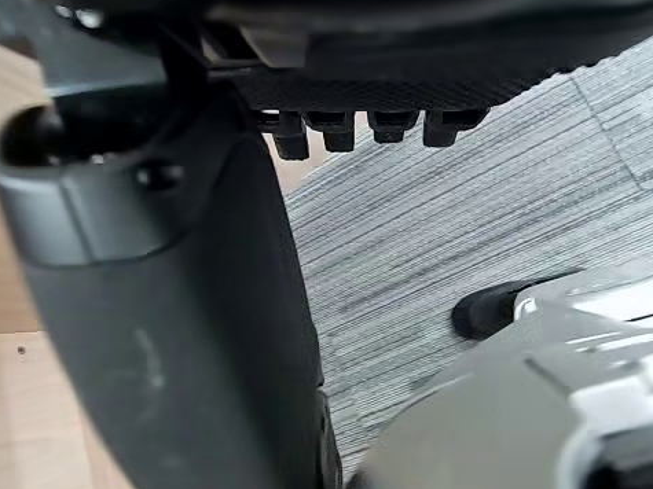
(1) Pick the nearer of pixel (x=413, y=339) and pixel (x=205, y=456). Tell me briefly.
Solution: Pixel (x=205, y=456) is closer to the camera.
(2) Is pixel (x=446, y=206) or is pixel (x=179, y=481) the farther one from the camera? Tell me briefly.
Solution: The more distant is pixel (x=446, y=206).
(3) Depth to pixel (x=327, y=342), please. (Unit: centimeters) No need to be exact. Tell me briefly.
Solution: 67 cm, roughly.
